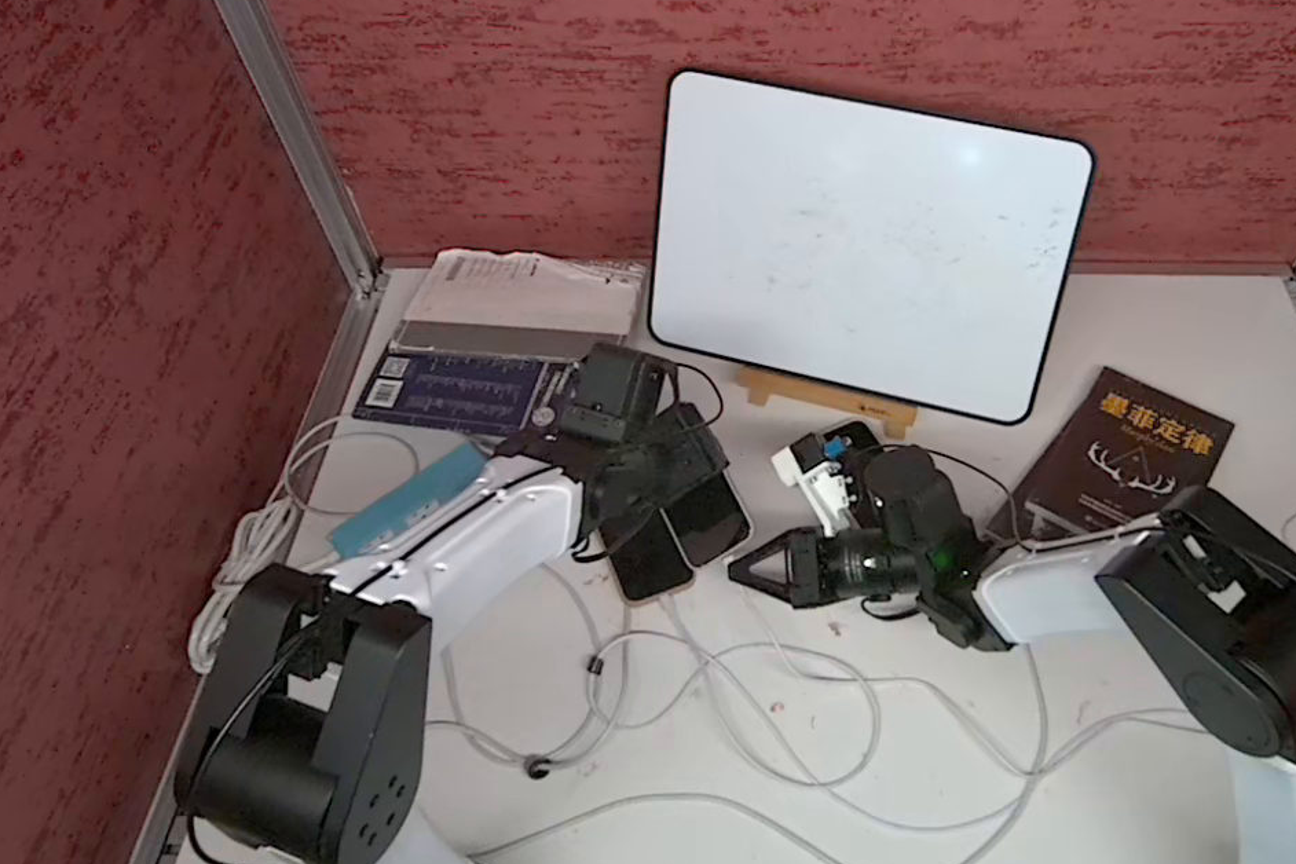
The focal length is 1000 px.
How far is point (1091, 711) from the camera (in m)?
0.89
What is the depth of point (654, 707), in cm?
88.6
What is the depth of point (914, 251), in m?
0.98
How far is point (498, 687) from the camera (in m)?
0.90
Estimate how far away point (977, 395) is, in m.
1.02
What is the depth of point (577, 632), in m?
0.94
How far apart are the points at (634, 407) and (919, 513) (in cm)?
23.2
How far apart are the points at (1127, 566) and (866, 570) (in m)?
0.30
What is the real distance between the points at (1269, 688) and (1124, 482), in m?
0.50
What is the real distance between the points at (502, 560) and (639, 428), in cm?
19.3
